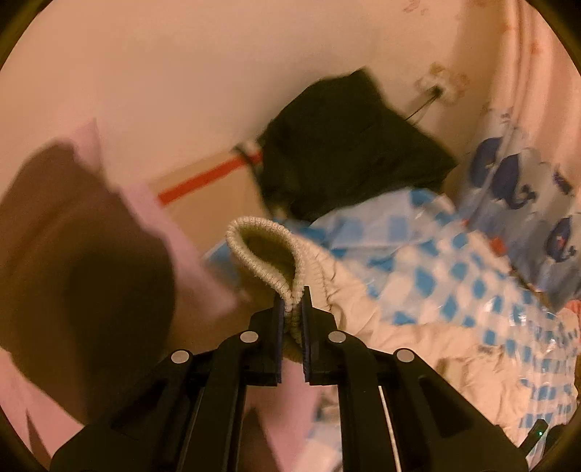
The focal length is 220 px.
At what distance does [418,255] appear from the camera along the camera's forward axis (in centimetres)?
40.7

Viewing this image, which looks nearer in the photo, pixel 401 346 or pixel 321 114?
pixel 401 346

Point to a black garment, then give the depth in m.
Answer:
(345, 145), 0.380 m

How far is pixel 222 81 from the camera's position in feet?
0.888

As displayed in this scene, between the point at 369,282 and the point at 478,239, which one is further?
the point at 478,239

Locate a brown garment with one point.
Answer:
(73,254)

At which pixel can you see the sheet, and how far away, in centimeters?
[454, 261], 42.5 centimeters

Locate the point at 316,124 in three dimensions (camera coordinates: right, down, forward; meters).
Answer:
(0.051, -0.200, 0.361)

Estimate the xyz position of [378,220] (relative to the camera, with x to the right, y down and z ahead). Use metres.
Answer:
(0.176, -0.035, 0.412)

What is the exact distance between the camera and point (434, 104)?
573 millimetres

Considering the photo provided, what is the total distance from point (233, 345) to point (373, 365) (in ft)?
0.162

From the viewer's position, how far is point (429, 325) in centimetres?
33.5

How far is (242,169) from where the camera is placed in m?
0.325

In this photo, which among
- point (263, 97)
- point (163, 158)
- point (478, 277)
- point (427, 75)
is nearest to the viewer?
point (163, 158)

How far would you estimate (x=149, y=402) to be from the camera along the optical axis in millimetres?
46

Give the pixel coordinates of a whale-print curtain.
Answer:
[527,203]

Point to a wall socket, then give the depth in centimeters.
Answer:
(442, 84), 50.6 centimeters

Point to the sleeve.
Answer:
(354,300)

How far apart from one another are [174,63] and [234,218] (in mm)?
226

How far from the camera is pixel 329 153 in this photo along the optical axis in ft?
1.221

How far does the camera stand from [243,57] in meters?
0.266

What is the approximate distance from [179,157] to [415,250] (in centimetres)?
45.8

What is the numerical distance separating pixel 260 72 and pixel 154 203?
0.935 feet
